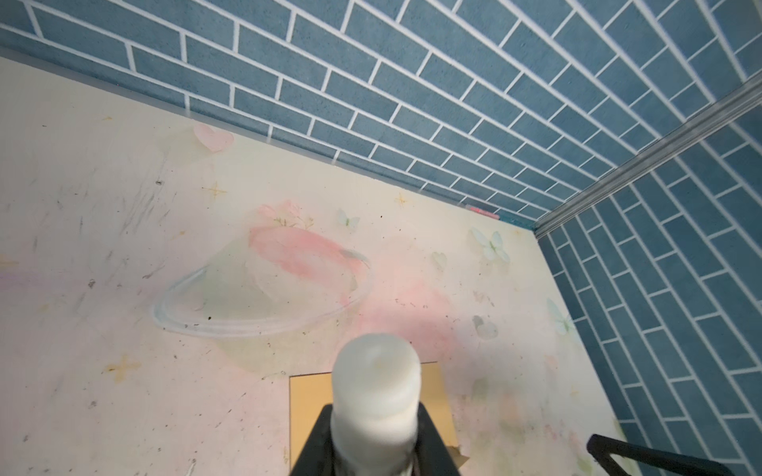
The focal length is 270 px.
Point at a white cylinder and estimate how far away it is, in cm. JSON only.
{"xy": [377, 367], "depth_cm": 6.5}
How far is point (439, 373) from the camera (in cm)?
40.0
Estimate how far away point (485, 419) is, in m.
0.401
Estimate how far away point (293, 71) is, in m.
0.399
